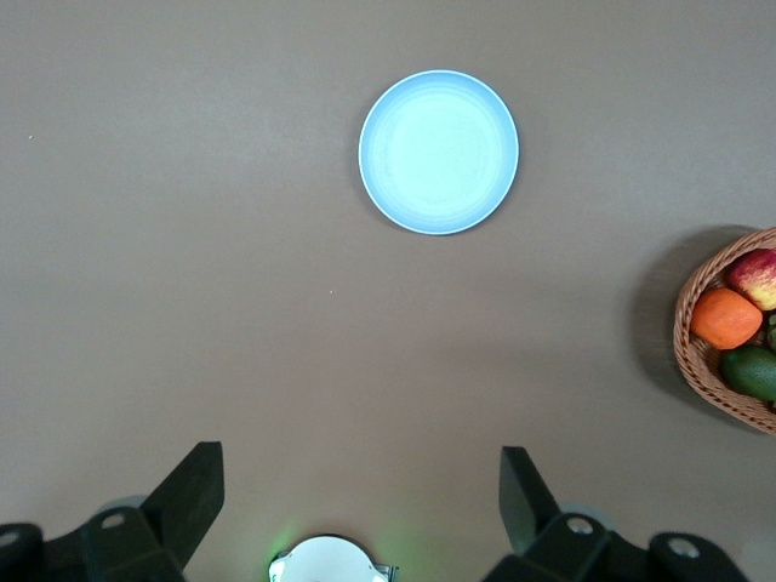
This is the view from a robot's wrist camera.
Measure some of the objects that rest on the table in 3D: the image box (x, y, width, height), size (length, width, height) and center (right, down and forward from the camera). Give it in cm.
1. light blue plate: [359, 70, 160, 165], [19.6, 19.4, 1.8], [6.4, -17.4, 60.1] cm

